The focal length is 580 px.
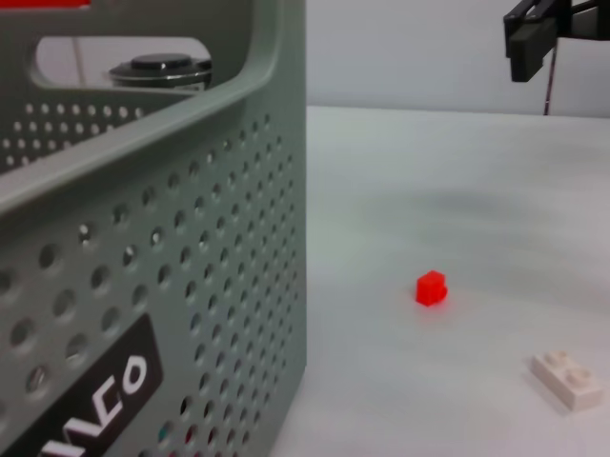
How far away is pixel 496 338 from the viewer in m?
0.317

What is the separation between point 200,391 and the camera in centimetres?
17.2

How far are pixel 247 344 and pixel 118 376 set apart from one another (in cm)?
7.2

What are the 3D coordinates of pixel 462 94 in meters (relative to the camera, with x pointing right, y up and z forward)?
(0.214, 0.180, 0.763)

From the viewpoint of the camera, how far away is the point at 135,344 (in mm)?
135

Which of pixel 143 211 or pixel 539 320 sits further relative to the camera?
pixel 539 320

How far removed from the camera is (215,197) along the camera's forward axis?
167 millimetres

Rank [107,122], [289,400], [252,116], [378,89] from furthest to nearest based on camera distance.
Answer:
[378,89]
[107,122]
[289,400]
[252,116]

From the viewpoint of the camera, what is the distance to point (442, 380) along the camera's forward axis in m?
0.288

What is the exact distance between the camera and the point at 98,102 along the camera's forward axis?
311 millimetres

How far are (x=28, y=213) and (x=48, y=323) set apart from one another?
0.022 meters

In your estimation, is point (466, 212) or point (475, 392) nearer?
point (475, 392)

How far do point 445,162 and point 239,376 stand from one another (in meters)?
0.438

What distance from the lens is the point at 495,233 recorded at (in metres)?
0.433

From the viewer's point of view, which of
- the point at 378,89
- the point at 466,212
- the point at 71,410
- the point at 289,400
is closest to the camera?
the point at 71,410

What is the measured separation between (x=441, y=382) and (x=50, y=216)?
0.228m

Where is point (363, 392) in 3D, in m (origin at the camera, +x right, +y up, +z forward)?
(0.031, -0.078, 0.283)

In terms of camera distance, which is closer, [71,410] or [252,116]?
[71,410]

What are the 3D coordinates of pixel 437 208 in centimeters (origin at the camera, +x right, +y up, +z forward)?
(11.4, 2.0, 48.2)

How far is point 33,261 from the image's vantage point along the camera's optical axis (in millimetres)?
104

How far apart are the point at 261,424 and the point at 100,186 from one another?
135 mm

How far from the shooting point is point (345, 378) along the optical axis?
292mm

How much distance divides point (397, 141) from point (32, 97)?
1.375 feet
